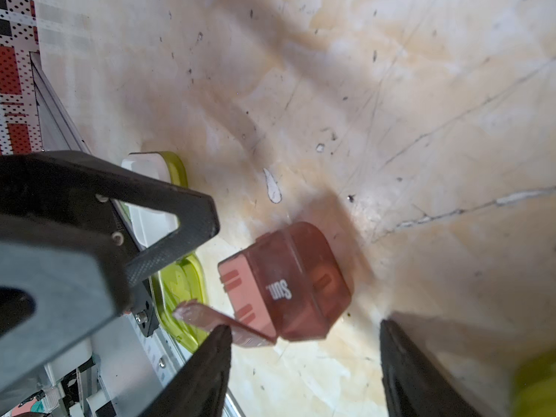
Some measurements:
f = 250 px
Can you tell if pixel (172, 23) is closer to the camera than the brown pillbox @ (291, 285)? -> no
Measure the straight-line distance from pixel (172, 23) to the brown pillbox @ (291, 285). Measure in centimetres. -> 15.1 cm
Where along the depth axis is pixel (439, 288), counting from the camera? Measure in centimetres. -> 7.8 cm
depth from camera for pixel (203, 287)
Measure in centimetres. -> 18.7 cm
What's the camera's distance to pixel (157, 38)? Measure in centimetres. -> 16.1 cm
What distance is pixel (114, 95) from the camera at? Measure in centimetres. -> 22.3 cm
